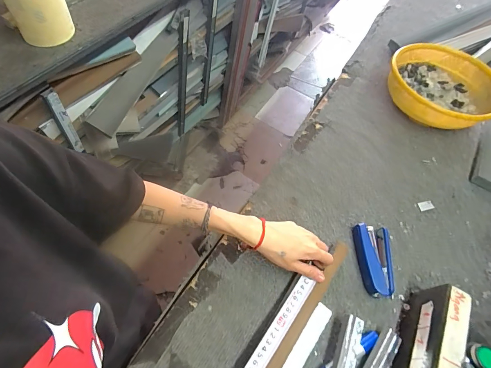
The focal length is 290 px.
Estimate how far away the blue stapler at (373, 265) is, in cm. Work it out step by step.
Edges: (369, 225), (377, 298)
Physical span ≈ 11.6 cm
Span in pixels = √((377 − 369)² + (298 − 225)²) = 73 px
Distance = focal length × physical span / span in pixels = 290 × 11.6 / 73 = 46.1 cm
